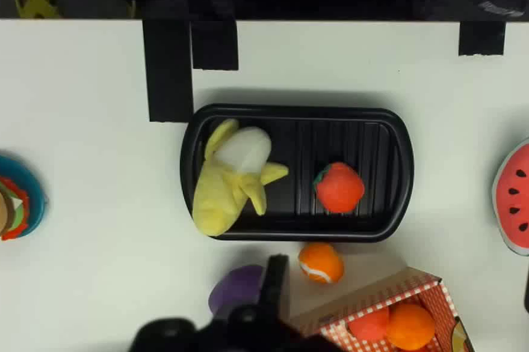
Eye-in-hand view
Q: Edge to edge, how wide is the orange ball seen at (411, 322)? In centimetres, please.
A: 5.3 centimetres
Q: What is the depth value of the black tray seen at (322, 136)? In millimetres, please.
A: 498 millimetres
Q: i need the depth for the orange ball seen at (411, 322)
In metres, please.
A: 0.518 metres
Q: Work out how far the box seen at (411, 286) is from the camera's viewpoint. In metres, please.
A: 0.471 metres
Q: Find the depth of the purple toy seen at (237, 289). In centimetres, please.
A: 49.4 centimetres
